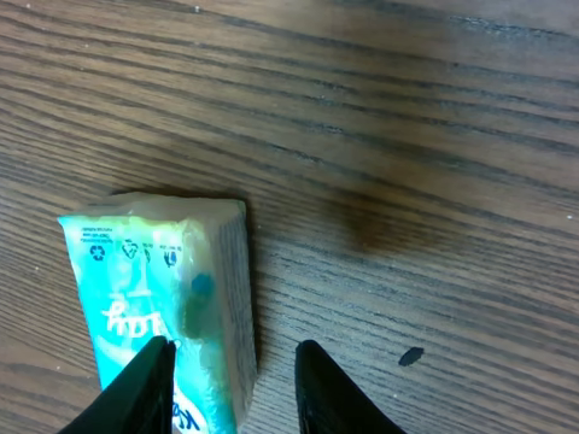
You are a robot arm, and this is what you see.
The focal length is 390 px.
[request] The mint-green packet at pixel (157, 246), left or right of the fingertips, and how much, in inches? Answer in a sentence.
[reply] The side-to-side move that centers the gripper on the mint-green packet at pixel (157, 246) is 0.9 in left.
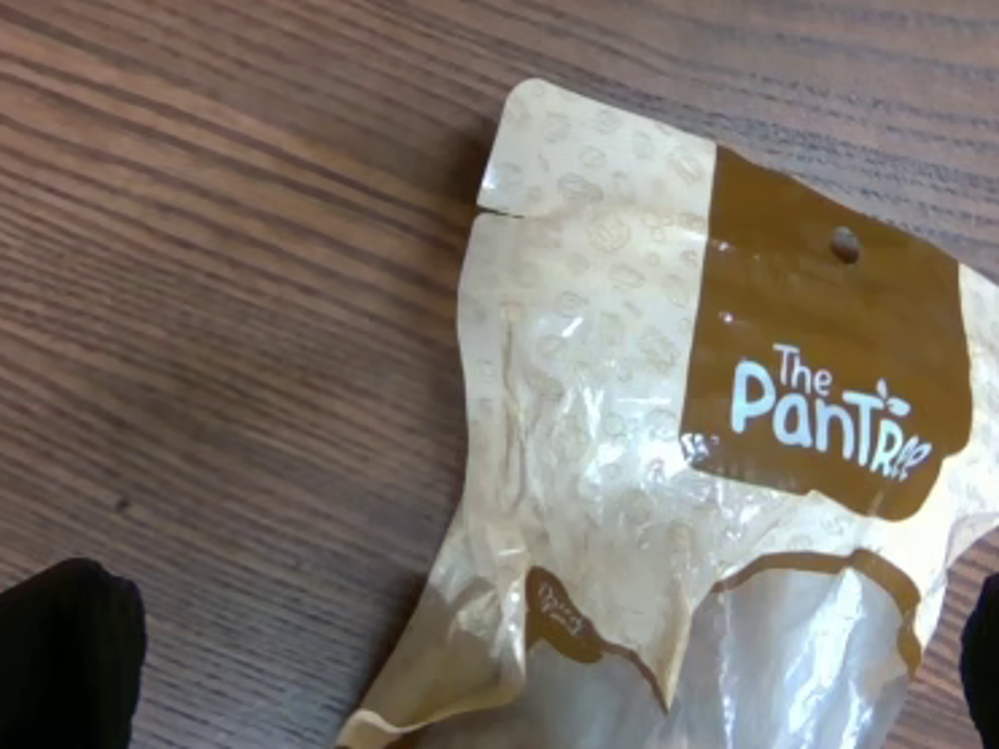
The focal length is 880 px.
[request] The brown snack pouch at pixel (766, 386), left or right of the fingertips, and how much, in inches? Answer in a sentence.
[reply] The side-to-side move that centers the gripper on the brown snack pouch at pixel (766, 386) is 1.6 in right.
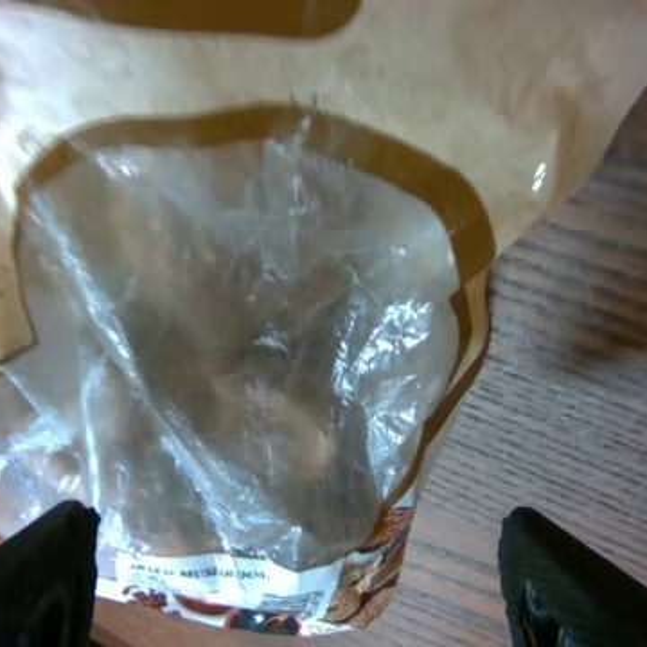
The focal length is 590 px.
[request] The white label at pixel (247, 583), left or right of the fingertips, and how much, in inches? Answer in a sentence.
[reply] The side-to-side move that centers the gripper on the white label at pixel (247, 583) is 0.5 in left.
